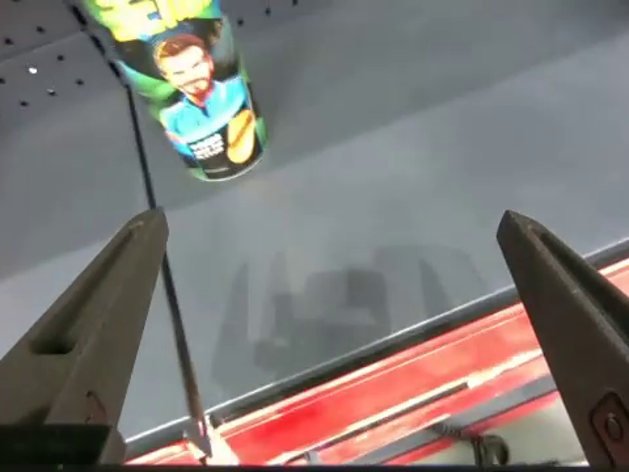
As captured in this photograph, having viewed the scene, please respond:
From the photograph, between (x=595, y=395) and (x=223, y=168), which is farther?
(x=223, y=168)

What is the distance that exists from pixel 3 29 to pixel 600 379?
40.9cm

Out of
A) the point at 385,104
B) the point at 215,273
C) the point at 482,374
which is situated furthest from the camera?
the point at 385,104

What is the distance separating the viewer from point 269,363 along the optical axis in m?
0.224

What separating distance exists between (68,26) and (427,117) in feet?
0.918

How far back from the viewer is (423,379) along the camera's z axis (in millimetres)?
213

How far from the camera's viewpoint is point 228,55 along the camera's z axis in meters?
0.229

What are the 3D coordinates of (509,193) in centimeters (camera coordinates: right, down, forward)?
(11.4, -2.5, 25.3)

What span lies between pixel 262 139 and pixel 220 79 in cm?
6.5

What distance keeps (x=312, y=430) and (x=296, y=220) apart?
0.120 metres

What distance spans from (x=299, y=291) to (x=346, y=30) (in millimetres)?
226

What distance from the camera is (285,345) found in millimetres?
228

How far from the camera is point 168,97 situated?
0.228 metres

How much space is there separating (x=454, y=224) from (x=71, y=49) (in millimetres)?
321

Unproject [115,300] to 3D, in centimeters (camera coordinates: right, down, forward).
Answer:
(-4.1, 1.3, 8.6)

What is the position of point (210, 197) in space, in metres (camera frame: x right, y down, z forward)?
(-0.070, -0.026, 0.287)

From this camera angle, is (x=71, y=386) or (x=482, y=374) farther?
(x=482, y=374)

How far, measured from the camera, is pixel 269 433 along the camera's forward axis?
0.700 feet

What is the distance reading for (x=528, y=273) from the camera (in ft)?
0.361

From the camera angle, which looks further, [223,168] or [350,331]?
[223,168]

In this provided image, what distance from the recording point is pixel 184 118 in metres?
0.241

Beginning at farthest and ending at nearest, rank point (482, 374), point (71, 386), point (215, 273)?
point (215, 273) > point (482, 374) > point (71, 386)

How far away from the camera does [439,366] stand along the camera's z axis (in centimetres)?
21.3
